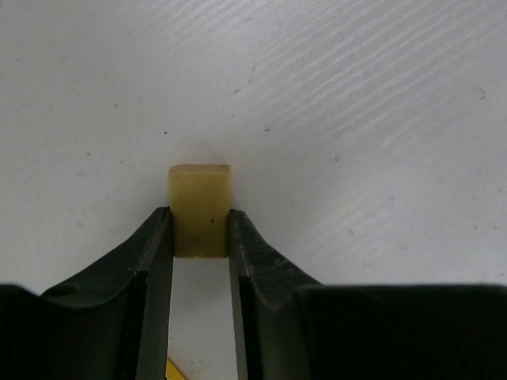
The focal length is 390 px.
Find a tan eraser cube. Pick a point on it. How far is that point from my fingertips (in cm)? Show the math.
Where the fingertips would meet: pixel (203, 217), depth ≈ 14.9 cm
Tan eraser cube: pixel (200, 188), depth ≈ 13.7 cm
Forward = object depth - fingertip depth = 13.7 - 14.9 = -1.2 cm
Right of the fingertips ≈ -0.1 cm
Down from the fingertips ≈ -1.1 cm
Straight-line distance = √(forward² + right² + down²) = √((-1.2)² + (-0.1)² + (-1.1)²) = 1.6 cm
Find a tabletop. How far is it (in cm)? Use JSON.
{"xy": [345, 50], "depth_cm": 13.4}
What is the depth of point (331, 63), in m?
0.135
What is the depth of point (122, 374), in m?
0.068
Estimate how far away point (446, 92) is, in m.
0.136
